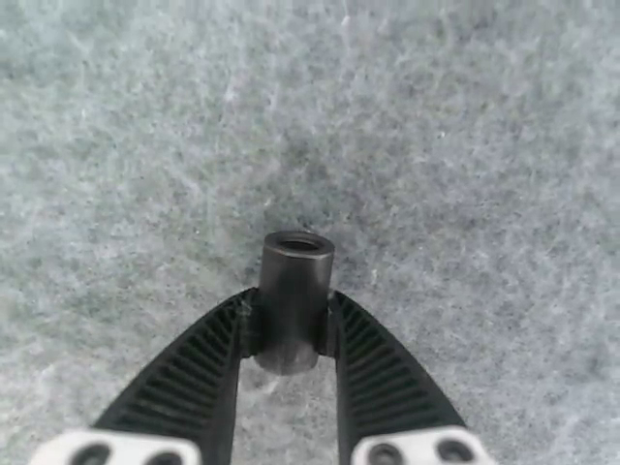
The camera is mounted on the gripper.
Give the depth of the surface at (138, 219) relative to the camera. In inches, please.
5.0 in
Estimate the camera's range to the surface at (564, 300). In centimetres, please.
13.4 cm
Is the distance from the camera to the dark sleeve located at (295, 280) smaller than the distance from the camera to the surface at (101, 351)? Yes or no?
Yes
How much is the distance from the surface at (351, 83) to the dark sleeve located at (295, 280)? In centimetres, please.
5.6 cm
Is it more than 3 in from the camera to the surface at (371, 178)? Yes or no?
Yes
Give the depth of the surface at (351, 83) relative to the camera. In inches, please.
4.7 in
